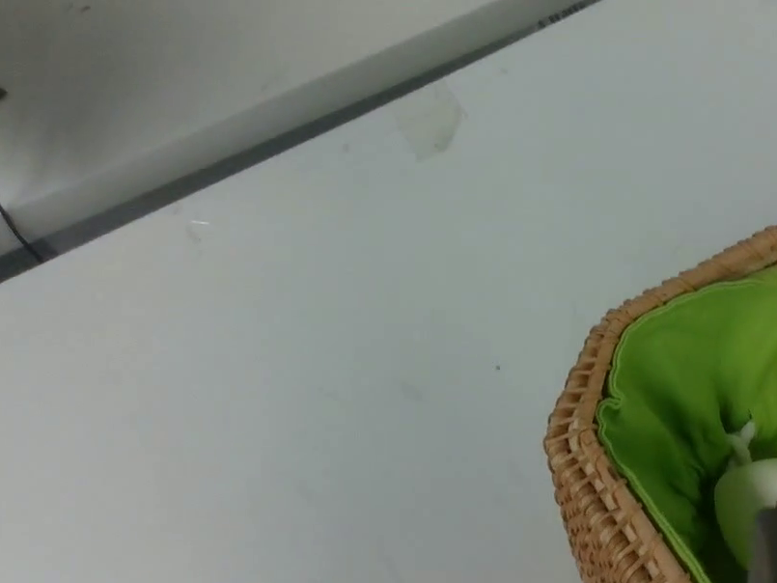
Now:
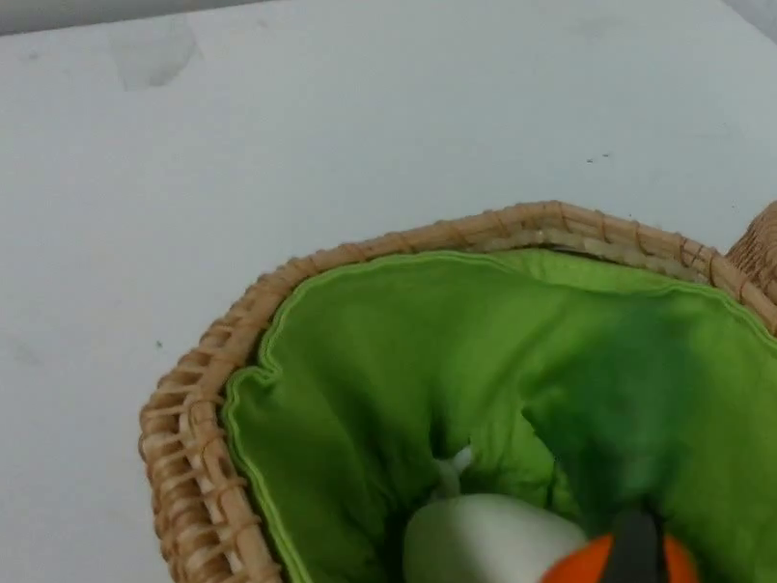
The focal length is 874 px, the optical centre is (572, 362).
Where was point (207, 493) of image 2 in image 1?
[600, 490]
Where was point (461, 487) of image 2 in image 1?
[751, 454]
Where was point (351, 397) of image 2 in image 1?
[665, 401]
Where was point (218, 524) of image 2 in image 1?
[613, 510]
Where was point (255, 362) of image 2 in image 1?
[607, 394]
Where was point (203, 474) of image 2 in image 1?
[595, 478]
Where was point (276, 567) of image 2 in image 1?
[660, 535]
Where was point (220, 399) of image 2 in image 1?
[595, 425]
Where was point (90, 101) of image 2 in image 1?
[395, 176]
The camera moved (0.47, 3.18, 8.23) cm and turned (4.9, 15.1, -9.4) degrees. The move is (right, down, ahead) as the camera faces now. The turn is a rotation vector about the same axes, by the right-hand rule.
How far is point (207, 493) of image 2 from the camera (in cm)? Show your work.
Same point in image 1: (600, 490)
Lens distortion: small
Corrected for the turn = (600, 490) rotated by (-4.9, -15.1, 9.4) degrees = (336, 556)
Shift in x = 336 - 207 = 129 px
Pixels from centre = 336 - 572 = -236 px
Depth = (focal length · move right - pixels from centre · move ahead) / shift = (874 · 0.47 - (-236) · 8.23) / 129 = (410.78 - (-1942.28)) / 129 = 2353.06 / 129 = 18.2 cm
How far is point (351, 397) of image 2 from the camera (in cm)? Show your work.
Same point in image 1: (665, 401)
Lens distortion: small
Corrected for the turn = (665, 401) rotated by (-4.9, -15.1, 9.4) degrees = (420, 473)
Shift in y = 473 - 397 = 76 px
Pixels from centre = 473 - 362 = 111 px
Depth = (focal length · move down - pixels from centre · move ahead) / shift = (874 · 3.18 - 111 · 8.23) / 76 = (2779.32 - 913.53) / 76 = 1865.79 / 76 = 24.5 cm
